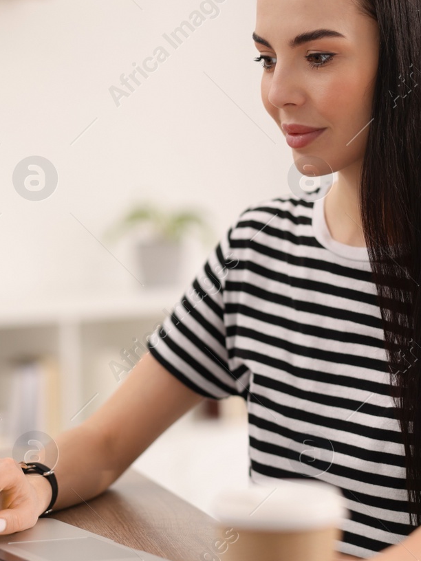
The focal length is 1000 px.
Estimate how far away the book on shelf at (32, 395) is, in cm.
299.4
